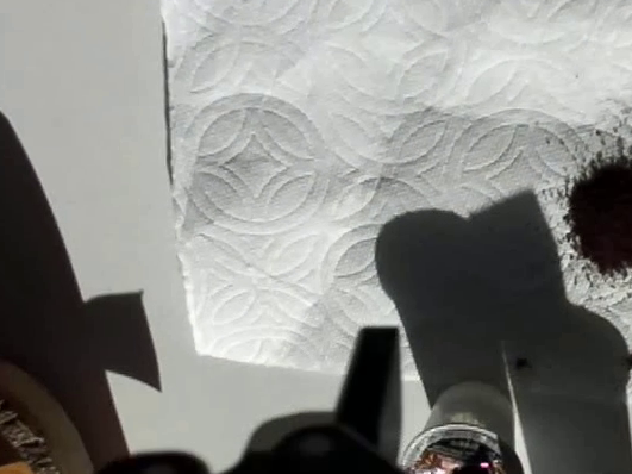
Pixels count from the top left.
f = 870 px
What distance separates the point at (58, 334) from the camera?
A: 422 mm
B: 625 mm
A
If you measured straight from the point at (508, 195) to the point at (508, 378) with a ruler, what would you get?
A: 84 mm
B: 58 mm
A
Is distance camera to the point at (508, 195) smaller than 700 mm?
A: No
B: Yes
B
